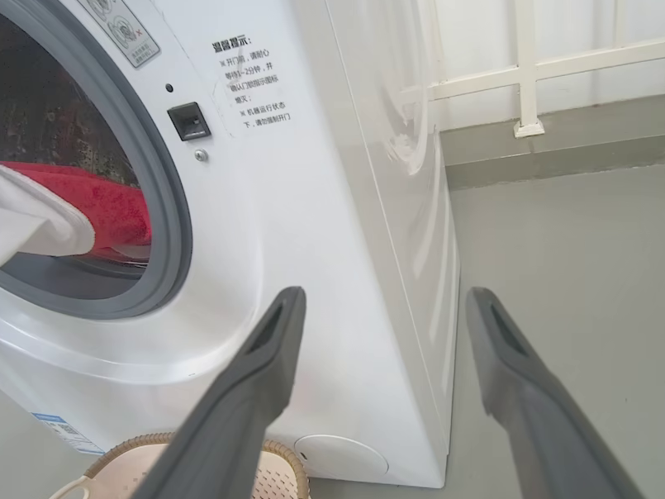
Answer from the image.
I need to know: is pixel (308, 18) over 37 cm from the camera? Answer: no
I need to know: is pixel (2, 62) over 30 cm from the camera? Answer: yes
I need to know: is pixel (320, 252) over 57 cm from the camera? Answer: no
